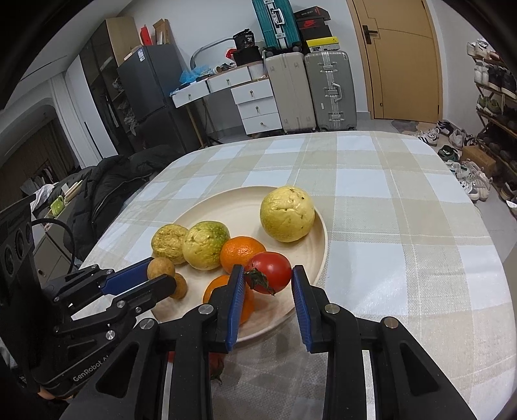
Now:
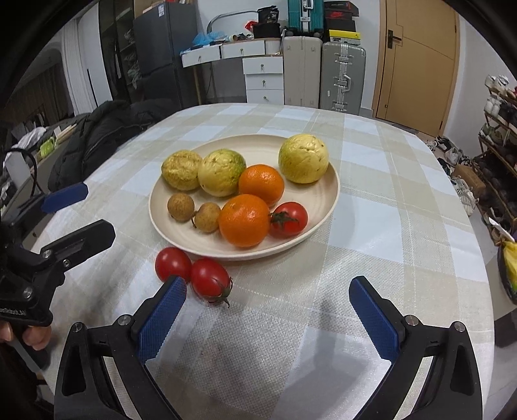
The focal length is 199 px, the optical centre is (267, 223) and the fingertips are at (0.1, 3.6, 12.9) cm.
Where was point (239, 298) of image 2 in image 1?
[233, 372]
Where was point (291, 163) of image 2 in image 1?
[272, 227]
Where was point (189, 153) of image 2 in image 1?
[172, 228]
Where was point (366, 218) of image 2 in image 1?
[364, 267]
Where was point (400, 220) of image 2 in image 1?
[405, 259]
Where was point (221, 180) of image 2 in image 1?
[203, 259]
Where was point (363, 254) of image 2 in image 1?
[360, 314]
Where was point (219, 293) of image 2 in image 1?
[212, 373]
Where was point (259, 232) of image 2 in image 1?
[241, 314]
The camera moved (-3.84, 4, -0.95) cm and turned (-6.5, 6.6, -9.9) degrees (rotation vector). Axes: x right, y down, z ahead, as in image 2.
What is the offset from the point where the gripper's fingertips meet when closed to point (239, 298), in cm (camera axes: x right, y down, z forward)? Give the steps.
In image 1: (233, 372)
Lens distortion: too large to triangulate
Depth ≈ 13.7 cm
Right of the camera ≈ -2.0 cm
Down from the camera ≈ 5.4 cm
Offset = (right, down, depth) - fingertips = (-2.0, 5.4, 13.7) - (0.1, 3.6, 12.9) = (-2.1, 1.8, 0.8) cm
Between the fingers? no
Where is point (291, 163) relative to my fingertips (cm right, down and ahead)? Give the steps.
In image 1: (272, 227)
Lens distortion: small
Without the rotation = (272, 227) rotated by (6.5, -6.6, 9.9) degrees = (250, 203)
Shift in x = 250 - 291 = -41 px
Pixels from centre = 250 - 267 = -17 px
Depth = (focal length · move right - pixels from centre · move ahead) / shift = (199 · (-3.84) - (-17) · (-0.95)) / (-41) = (-764.16 - 16.15) / (-41) = -780.31 / (-41) = 19.0 cm
Right of the camera ≈ 2.4 cm
Down from the camera ≈ -5.9 cm
Offset = (right, down, depth) - fingertips = (2.4, -5.9, 19.0) - (0.1, 3.6, 12.9) = (2.3, -9.5, 6.1) cm
Between the fingers? no
